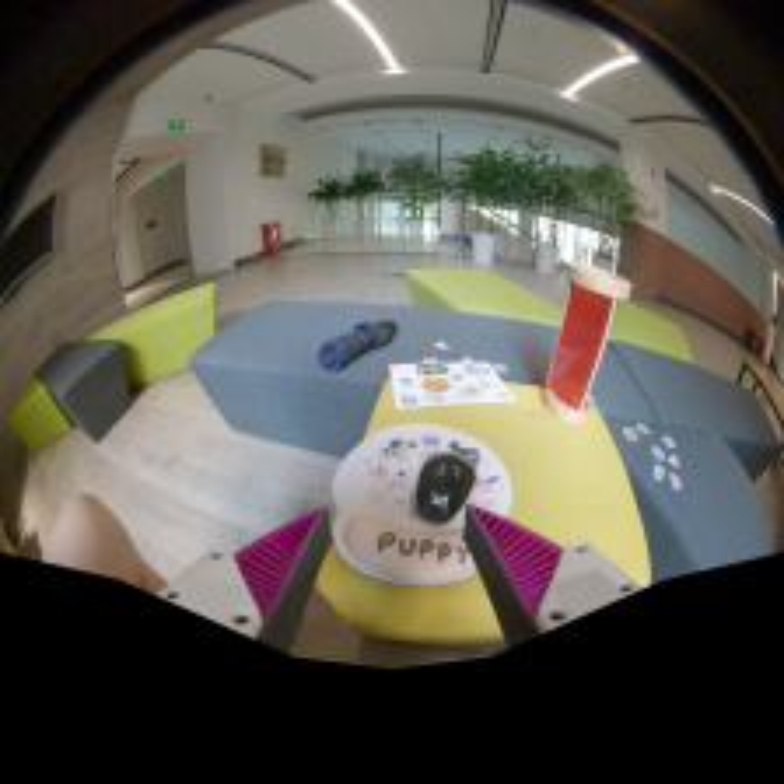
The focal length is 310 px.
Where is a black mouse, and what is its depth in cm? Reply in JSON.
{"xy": [446, 488], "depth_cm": 31.7}
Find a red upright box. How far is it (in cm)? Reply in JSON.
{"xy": [582, 341], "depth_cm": 40.5}
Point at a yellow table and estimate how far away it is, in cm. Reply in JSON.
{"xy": [561, 474], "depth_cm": 37.4}
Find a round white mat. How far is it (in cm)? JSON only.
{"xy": [393, 526], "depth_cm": 30.8}
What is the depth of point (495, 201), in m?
3.21
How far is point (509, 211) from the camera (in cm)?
384.3
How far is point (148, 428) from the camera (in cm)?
104.6
